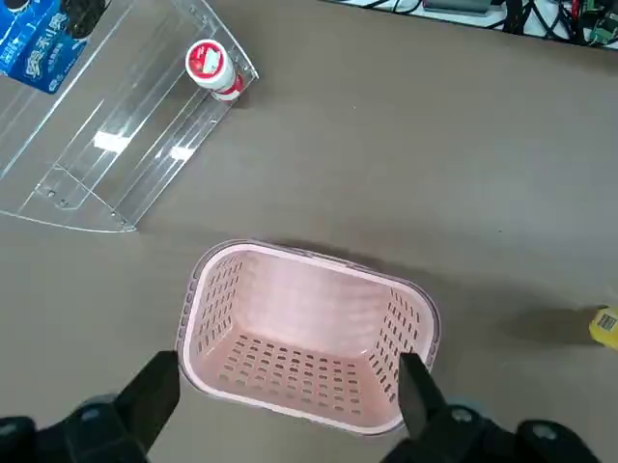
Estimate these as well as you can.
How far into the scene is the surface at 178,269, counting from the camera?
Approximately 61.3 cm
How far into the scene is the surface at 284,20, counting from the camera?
Approximately 57.0 cm
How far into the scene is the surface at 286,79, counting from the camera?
Approximately 57.9 cm
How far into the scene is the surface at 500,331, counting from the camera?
Approximately 61.4 cm
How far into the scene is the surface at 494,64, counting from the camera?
Approximately 57.1 cm
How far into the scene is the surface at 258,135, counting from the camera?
Approximately 58.9 cm
